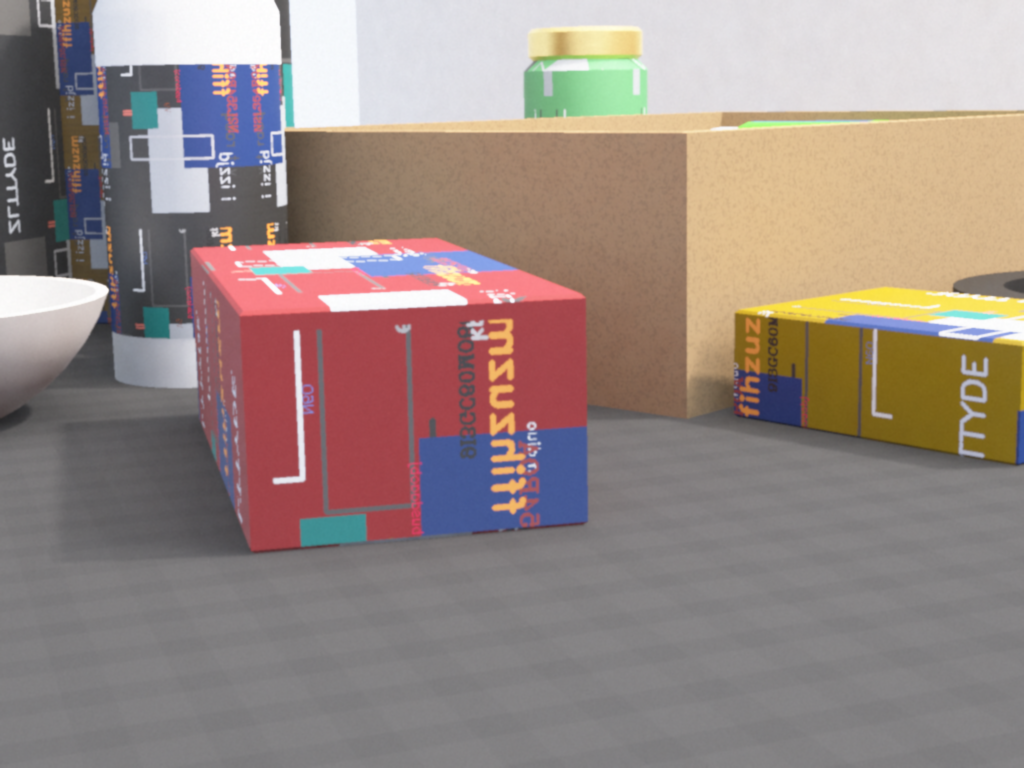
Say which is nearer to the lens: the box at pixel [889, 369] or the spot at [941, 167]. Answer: The box at pixel [889, 369].
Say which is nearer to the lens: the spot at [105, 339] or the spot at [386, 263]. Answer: The spot at [386, 263].
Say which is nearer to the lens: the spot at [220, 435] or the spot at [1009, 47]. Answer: The spot at [220, 435].
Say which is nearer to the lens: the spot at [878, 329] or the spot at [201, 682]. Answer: The spot at [201, 682].
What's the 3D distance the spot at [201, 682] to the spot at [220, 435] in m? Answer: About 0.130 m.
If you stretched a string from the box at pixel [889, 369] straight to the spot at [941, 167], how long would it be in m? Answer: About 0.152 m.
